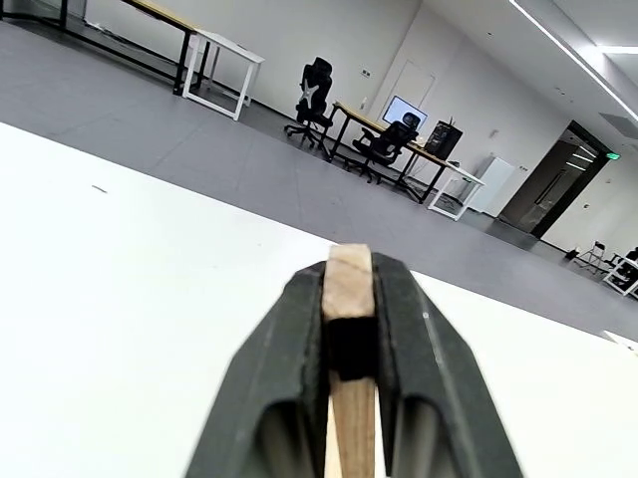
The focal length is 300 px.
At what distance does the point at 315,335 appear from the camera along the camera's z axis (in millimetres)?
62

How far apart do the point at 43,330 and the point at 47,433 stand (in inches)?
3.06

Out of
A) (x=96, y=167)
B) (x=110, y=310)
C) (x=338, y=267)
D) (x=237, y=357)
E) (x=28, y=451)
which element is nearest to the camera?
(x=237, y=357)

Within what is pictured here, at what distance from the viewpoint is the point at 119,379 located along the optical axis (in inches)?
8.28

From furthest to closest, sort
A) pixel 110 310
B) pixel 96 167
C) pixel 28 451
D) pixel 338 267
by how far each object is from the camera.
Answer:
pixel 96 167, pixel 110 310, pixel 28 451, pixel 338 267

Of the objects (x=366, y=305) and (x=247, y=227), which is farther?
(x=247, y=227)

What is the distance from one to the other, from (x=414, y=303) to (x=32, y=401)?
0.777 feet

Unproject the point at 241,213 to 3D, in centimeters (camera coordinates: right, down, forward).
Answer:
(-13.8, -6.7, 48.4)

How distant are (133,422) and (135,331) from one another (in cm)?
7.6

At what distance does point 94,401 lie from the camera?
0.193 meters

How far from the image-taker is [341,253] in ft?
0.283

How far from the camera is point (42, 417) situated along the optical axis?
6.81 inches

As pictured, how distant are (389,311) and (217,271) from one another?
31.9 centimetres

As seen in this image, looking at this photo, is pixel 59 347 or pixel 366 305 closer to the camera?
pixel 366 305

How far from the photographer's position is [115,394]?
0.202 m

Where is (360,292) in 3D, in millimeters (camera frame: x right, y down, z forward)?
(8, 9, 74)

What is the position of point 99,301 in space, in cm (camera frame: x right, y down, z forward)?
(-19.1, 3.9, 25.2)

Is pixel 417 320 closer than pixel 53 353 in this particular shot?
Yes

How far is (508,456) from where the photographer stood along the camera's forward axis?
0.044 m

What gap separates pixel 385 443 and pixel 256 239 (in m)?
0.404

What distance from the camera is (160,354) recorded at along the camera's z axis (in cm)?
23.9

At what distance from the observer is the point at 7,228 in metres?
0.265

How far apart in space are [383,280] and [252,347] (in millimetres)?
34
